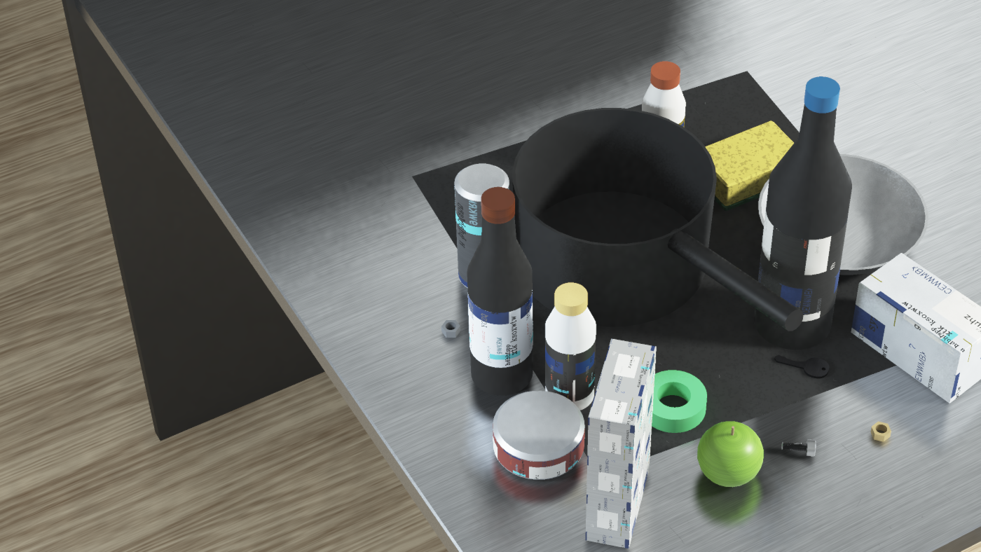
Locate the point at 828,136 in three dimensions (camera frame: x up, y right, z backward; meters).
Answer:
(0.124, 0.302, -1.782)

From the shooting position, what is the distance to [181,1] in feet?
7.714

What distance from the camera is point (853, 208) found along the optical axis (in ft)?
6.811

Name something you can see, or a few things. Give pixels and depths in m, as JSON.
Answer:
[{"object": "nut", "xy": [450, 325], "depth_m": 1.973}, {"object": "box", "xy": [619, 443], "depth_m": 1.681}]

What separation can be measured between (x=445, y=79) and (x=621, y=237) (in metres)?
0.321

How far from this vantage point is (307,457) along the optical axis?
2936 mm

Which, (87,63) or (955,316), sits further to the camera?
(87,63)

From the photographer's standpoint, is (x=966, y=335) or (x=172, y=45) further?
(x=172, y=45)

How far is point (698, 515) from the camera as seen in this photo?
71.13 inches

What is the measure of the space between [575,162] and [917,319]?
39.9 centimetres

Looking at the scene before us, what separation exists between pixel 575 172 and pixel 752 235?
19.4cm

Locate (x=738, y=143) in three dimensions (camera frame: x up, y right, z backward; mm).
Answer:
(140, 261, -2102)

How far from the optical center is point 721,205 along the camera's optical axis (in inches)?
82.08

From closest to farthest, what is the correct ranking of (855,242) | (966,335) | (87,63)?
1. (966,335)
2. (855,242)
3. (87,63)

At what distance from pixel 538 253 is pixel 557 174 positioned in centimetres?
14.6

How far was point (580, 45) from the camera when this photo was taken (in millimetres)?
2280

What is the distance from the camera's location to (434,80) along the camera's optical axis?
224.2 centimetres

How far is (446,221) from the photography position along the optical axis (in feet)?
6.830
